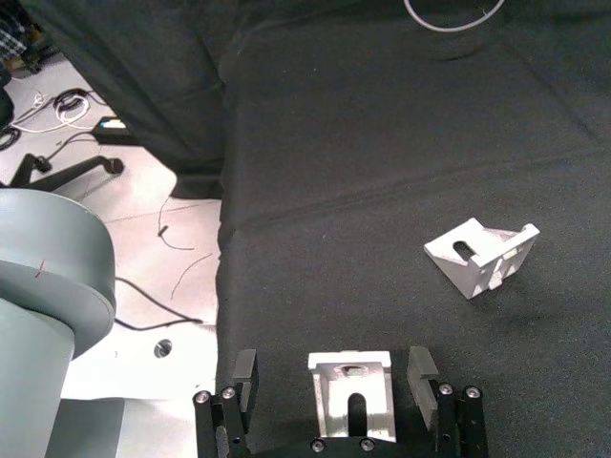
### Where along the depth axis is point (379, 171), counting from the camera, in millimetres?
265 mm

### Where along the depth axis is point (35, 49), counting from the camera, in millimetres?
2112 mm

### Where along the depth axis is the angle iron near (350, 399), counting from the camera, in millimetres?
176 mm

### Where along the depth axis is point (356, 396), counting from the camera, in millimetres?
175 mm

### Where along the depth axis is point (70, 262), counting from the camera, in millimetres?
271 mm

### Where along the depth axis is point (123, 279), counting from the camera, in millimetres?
1201 mm

